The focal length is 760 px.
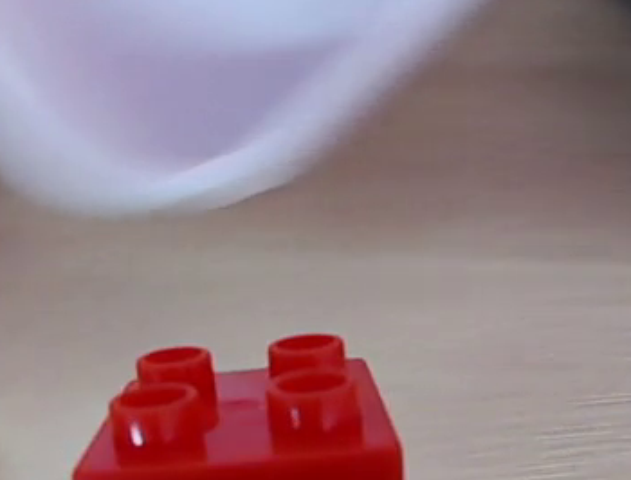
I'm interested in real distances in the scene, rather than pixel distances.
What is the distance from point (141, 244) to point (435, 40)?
11.0cm

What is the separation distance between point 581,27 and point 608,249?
2.77 inches

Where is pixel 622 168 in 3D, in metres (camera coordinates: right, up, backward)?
(0.093, 0.022, -0.216)

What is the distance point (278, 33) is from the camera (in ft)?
0.764

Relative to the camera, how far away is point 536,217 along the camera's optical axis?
0.217 m

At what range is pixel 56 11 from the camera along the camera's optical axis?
243mm

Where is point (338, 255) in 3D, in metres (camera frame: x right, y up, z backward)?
(0.007, -0.004, -0.222)

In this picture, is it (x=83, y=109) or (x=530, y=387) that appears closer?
(x=530, y=387)

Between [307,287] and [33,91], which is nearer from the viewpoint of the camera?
[33,91]

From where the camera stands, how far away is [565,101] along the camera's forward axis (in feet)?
0.725

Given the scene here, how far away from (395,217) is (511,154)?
0.130 ft

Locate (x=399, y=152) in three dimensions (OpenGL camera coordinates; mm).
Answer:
(25, 26, -224)

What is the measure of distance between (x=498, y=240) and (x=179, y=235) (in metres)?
0.095

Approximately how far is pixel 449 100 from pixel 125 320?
0.389ft

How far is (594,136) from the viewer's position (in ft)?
0.717

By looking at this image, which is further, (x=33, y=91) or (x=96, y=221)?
(x=96, y=221)

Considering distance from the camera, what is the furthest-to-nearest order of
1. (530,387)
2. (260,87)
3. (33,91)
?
1. (260,87)
2. (530,387)
3. (33,91)

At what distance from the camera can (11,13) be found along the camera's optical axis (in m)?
0.246

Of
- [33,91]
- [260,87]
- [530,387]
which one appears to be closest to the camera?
[33,91]

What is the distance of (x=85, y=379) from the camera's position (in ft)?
0.739

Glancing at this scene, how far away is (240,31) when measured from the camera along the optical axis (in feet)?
0.770

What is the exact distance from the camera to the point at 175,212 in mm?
230
